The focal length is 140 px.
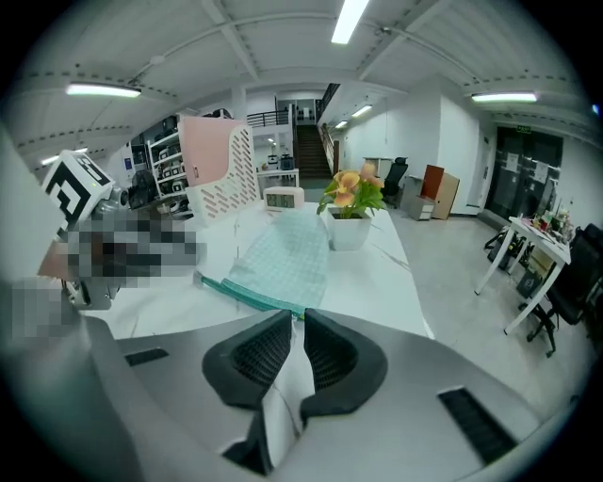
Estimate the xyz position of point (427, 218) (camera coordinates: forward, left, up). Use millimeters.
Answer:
(2030, -2278, 356)

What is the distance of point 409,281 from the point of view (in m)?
0.18

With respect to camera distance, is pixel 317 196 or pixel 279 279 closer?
pixel 279 279

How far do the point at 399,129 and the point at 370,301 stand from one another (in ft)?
13.29

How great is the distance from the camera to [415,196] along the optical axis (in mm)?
2078

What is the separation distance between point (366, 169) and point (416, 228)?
2359 millimetres

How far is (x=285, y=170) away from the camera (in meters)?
2.34

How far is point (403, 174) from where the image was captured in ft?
7.52

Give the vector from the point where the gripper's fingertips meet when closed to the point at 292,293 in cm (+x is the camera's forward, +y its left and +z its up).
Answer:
(5.5, 0.1, -1.1)

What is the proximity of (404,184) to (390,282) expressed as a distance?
3.10 metres

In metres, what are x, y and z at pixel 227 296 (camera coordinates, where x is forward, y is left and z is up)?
(0.179, 0.101, -0.081)

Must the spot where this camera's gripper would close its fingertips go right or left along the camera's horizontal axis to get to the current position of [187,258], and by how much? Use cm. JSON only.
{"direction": "left", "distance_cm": 12.6}

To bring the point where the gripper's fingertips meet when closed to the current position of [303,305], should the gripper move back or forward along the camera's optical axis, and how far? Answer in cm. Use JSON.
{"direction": "forward", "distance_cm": 4.2}

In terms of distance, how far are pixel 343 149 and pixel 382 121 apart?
2244 mm

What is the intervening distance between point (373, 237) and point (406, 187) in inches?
115.90

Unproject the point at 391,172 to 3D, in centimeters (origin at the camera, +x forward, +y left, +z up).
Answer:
(251.2, -191.2, 137.9)

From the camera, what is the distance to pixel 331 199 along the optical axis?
244mm

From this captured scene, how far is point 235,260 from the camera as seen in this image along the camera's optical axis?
0.25 m

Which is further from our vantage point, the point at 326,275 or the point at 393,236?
the point at 393,236

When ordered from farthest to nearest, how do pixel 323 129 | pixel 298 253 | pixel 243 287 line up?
pixel 323 129, pixel 298 253, pixel 243 287

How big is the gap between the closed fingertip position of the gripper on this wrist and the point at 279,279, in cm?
7.2

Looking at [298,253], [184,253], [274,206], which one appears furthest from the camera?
[274,206]

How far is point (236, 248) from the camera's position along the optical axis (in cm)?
28.7

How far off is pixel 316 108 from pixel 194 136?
18.363ft

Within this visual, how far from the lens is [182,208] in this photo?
2.69m

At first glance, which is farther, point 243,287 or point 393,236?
point 393,236

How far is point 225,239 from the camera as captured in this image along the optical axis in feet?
1.06
